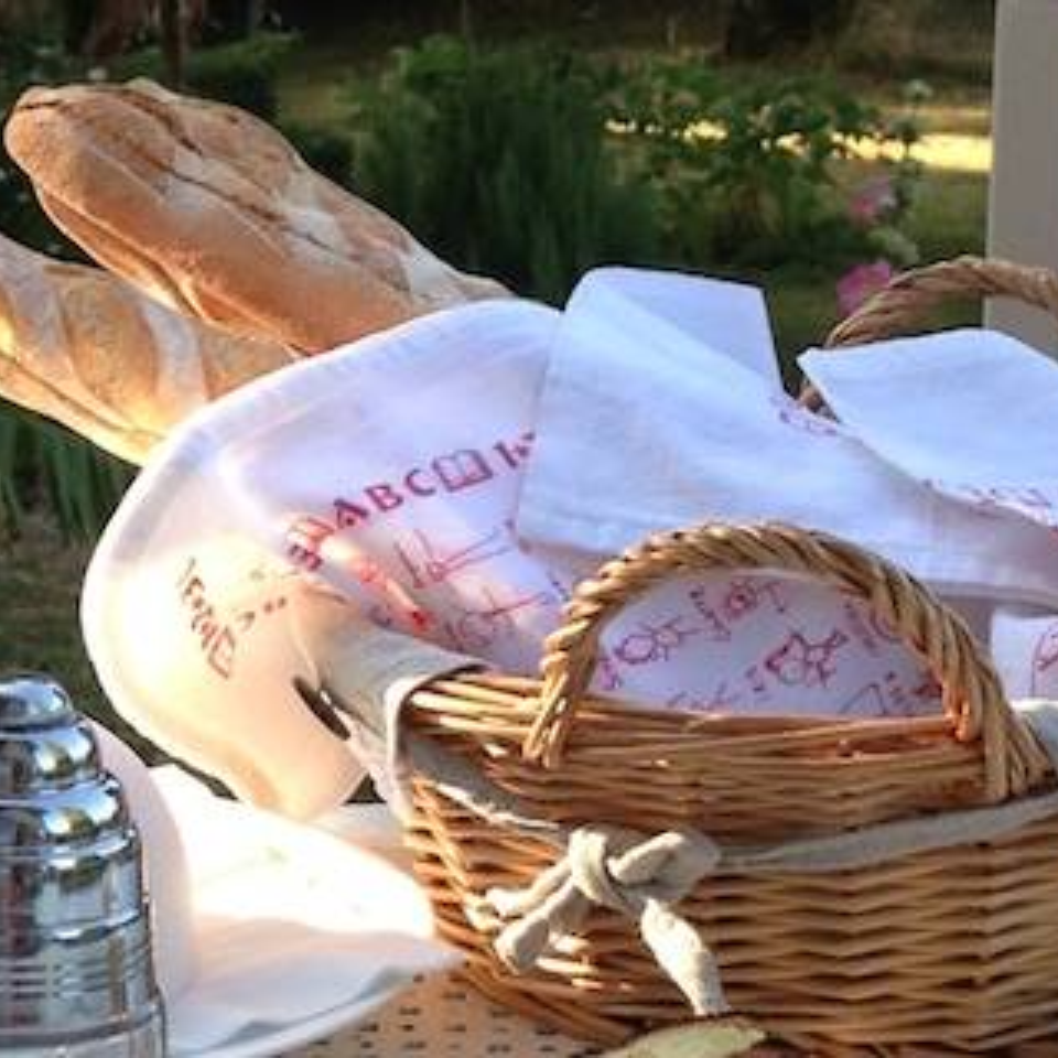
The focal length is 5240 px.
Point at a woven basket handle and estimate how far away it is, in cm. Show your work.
Pixel: (814, 563)
Edge pixels: (570, 596), (993, 669)
Size in pixels = sqrt((993 - 570)^2 + (669 - 596)^2) = 429 px
True size ≈ 8.5 cm
Distance from the camera = focal length * true size / size in pixels = 5240 * 8.5 / 429 = 103.8 cm
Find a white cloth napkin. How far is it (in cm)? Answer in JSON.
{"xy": [745, 461], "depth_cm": 114.8}
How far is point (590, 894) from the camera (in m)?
1.079
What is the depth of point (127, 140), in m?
1.285
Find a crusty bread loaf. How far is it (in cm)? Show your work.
Pixel: (226, 219)
Edge pixels: (8, 120), (504, 292)
Size in pixels = sqrt((504 - 8)^2 + (292 - 120)^2) = 525 px
True size ≈ 12.8 cm
Distance from the camera = focal length * true size / size in pixels = 5240 * 12.8 / 525 = 127.8 cm
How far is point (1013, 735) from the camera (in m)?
1.043
